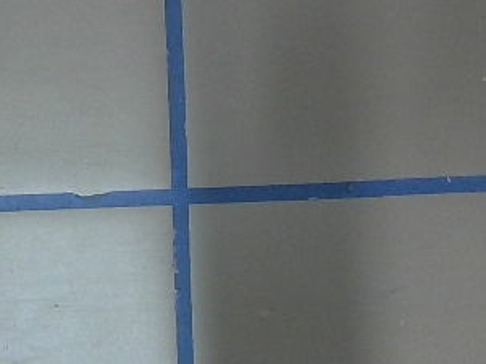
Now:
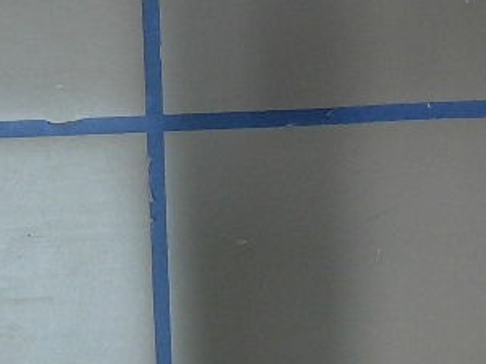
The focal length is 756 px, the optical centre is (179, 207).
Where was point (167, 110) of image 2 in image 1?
[191, 184]
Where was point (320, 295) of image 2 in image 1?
out of view
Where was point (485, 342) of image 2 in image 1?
out of view
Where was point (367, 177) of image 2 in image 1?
[389, 249]
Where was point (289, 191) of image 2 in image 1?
[312, 263]
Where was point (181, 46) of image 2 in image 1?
[206, 122]
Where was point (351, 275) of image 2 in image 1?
[374, 347]
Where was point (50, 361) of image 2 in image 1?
out of view
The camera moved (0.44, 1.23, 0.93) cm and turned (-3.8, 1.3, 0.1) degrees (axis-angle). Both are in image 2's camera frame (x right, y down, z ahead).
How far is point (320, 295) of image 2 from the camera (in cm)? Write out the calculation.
In image 1: out of view, so can't triangulate
Estimated depth ≈ 46.0 cm
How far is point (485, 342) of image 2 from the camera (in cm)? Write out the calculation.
In image 1: out of view, so can't triangulate
Estimated depth ≈ 46.6 cm
